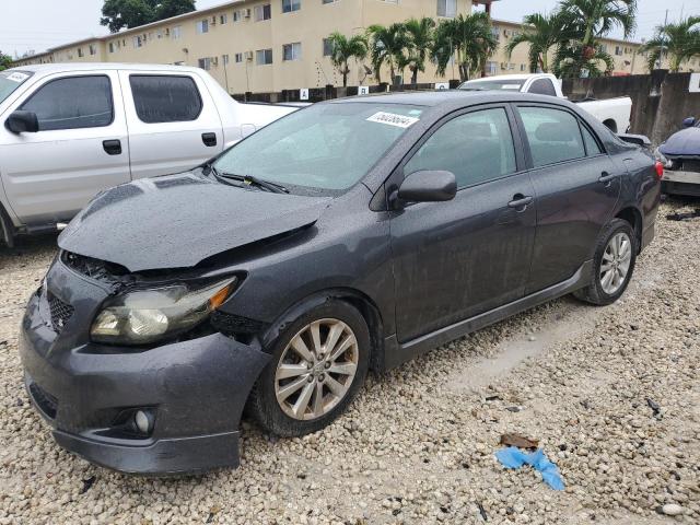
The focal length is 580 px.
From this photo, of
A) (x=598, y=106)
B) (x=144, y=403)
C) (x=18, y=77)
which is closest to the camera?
(x=144, y=403)

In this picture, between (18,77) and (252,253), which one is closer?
(252,253)

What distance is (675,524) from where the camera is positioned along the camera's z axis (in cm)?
242

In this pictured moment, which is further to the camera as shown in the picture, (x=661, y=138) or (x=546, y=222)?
(x=661, y=138)

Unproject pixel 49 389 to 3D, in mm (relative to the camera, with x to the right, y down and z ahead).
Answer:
(-1256, 533, 2443)

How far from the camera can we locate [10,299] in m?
4.70

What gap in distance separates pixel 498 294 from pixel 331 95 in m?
15.7

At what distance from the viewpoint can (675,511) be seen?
2471 millimetres

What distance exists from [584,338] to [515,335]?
0.47m

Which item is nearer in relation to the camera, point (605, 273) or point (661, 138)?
point (605, 273)

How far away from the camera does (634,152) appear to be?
4.67 metres

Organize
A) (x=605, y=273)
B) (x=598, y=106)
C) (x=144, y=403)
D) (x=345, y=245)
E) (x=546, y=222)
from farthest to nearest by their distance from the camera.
(x=598, y=106), (x=605, y=273), (x=546, y=222), (x=345, y=245), (x=144, y=403)

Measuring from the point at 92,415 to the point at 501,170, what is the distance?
2625 mm

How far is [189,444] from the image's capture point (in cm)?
236

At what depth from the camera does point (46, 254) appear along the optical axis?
595cm

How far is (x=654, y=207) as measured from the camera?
15.9ft

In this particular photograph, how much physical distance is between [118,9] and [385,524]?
64733 millimetres

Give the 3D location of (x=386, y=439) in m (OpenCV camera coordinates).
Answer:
(0.18, 0.89, 2.94)

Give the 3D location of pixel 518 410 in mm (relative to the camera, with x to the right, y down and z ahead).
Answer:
(930, 816, 3217)

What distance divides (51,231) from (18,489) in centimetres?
341

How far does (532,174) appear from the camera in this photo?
12.3 ft

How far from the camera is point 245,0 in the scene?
33250 millimetres

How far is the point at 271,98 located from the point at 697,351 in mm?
20234
